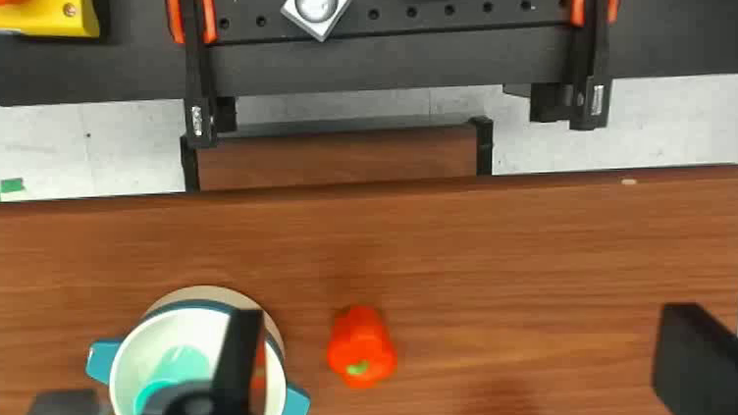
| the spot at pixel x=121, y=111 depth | 130.3cm. |
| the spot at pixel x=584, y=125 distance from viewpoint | 52.3cm. |
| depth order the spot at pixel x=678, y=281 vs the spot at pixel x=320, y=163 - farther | The spot at pixel x=320, y=163. |
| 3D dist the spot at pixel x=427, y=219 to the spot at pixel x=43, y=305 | 30.1cm. |
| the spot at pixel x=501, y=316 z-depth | 56.7cm. |
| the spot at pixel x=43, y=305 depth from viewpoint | 54.0cm. |
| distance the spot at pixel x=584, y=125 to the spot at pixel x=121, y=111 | 99.2cm. |
